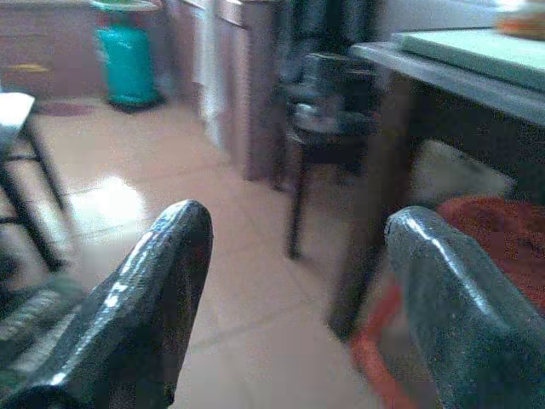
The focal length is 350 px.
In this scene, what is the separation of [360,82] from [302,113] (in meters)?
0.172

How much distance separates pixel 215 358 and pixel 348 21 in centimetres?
96.0

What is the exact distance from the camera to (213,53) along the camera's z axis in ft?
4.078

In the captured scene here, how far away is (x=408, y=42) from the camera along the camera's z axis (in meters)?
0.502

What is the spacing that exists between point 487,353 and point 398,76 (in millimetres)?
499

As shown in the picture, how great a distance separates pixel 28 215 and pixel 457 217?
0.952 m

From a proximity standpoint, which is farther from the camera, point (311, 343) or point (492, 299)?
point (311, 343)

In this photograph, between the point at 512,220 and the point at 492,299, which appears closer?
the point at 492,299

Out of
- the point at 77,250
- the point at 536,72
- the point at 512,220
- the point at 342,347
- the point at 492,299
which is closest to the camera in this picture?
the point at 492,299

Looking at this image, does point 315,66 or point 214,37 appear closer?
point 315,66

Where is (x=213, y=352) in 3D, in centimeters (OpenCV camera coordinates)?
(-14.3, 36.6, 82.8)

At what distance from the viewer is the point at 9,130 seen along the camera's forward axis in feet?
2.776

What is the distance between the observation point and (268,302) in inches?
36.52

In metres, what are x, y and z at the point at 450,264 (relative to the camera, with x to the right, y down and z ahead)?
(0.036, 0.013, 0.070)

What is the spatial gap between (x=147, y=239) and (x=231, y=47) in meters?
1.264

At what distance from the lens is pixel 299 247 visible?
1.093m

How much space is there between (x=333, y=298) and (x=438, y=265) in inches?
31.49

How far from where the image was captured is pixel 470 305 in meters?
0.063

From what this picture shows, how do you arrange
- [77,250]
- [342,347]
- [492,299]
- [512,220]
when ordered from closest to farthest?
[492,299] < [512,220] < [342,347] < [77,250]

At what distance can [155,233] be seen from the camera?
3.09 inches

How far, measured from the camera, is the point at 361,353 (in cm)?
77.3

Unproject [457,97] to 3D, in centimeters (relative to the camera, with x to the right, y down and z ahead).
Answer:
(23.8, -13.2, 44.1)

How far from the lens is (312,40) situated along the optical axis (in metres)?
0.979
